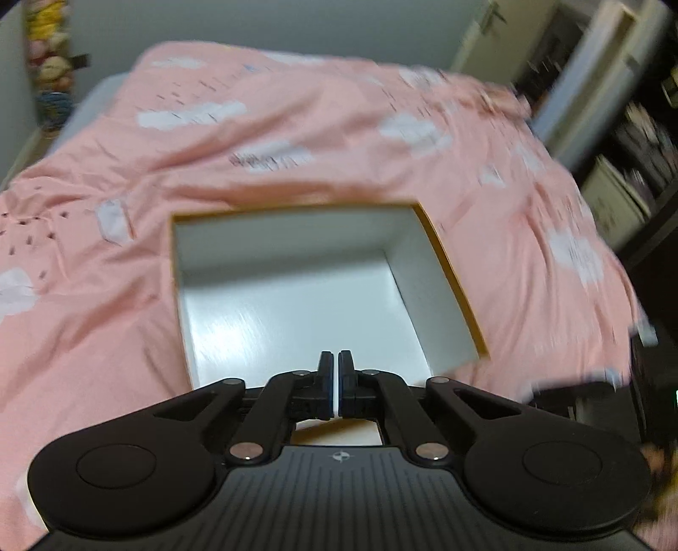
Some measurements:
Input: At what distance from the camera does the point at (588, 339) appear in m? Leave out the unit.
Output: 0.341
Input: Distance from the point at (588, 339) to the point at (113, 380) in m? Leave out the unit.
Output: 0.569
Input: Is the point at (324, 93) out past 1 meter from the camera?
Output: no
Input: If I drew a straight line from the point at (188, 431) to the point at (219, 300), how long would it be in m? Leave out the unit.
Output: 0.321
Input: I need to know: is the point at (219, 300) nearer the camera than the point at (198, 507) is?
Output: no
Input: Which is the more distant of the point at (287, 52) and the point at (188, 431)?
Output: point at (287, 52)
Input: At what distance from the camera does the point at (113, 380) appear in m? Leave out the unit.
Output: 0.220
